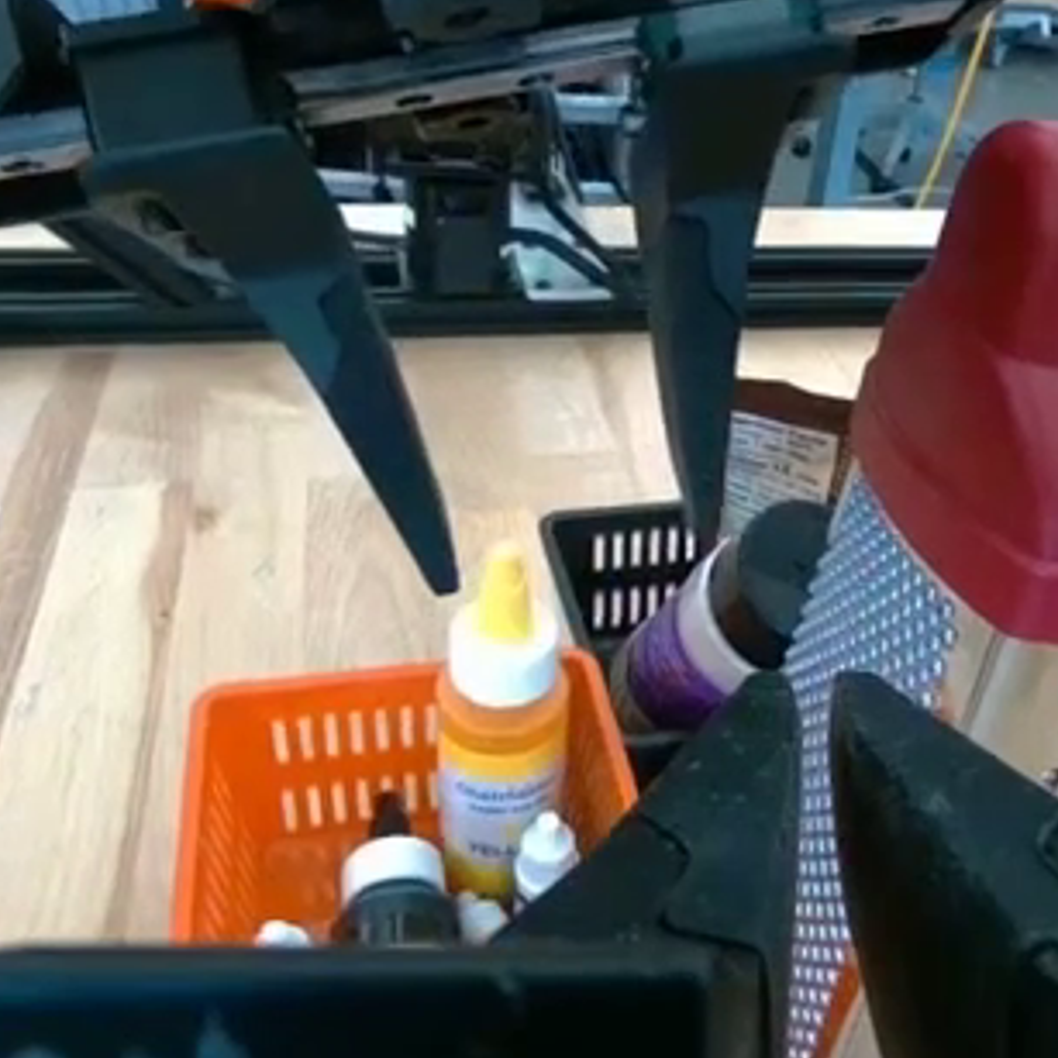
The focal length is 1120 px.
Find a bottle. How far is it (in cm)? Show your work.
Pixel: (504, 694)
Opposite edges: (442, 721), (566, 721)
Span in the image = 566 - 442 = 124 px
Actual span ≈ 3.1 cm
Distance from the camera = focal length · actual span / span in the image = 1120 · 3.1 / 124 = 28.0 cm
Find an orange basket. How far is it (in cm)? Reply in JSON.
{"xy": [315, 742], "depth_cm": 32.1}
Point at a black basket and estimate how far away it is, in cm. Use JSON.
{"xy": [618, 549], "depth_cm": 40.3}
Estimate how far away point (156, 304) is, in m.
0.556
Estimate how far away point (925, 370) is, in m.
0.190
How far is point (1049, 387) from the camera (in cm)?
16.9
